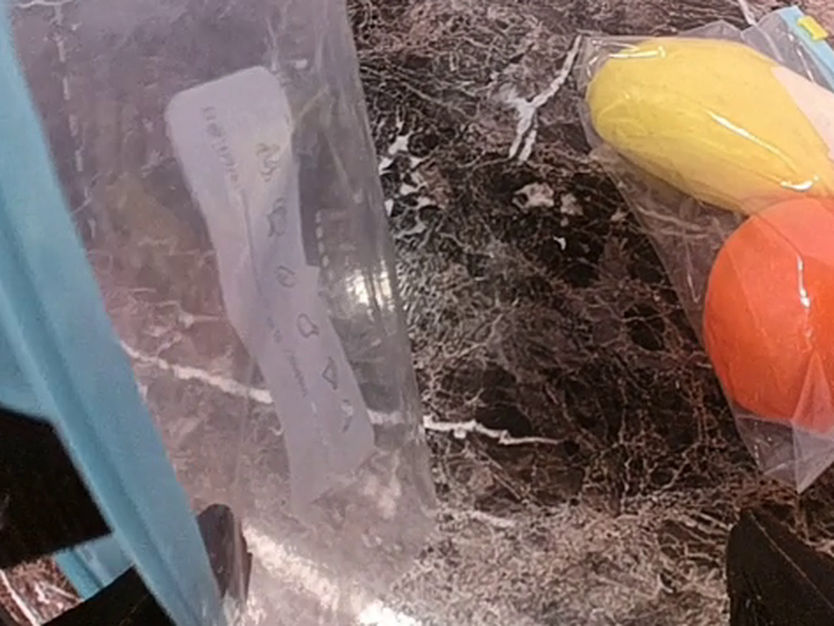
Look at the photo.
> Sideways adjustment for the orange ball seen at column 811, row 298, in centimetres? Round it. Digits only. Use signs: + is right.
+9
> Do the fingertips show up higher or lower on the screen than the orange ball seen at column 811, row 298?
lower
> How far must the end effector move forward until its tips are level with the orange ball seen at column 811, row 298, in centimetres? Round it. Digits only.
6
